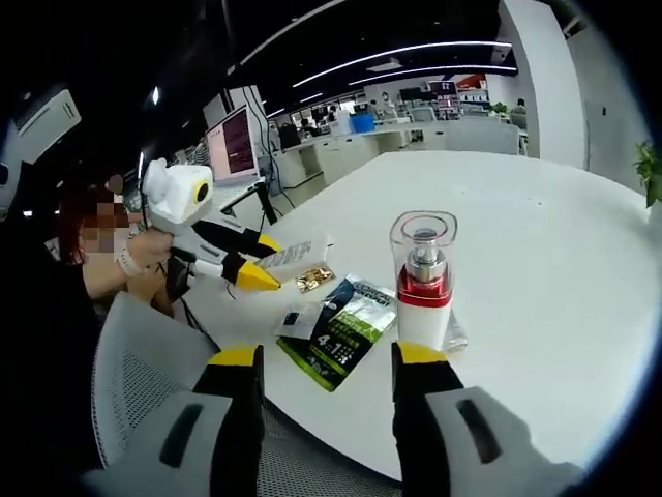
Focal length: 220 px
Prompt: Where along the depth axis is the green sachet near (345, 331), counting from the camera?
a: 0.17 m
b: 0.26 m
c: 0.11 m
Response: b: 0.26 m

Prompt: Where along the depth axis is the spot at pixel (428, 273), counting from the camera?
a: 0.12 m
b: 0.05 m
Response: a: 0.12 m

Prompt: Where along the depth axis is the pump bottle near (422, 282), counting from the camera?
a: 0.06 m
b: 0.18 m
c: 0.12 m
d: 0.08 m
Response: c: 0.12 m

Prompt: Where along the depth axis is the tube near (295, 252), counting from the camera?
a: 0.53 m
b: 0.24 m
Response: b: 0.24 m

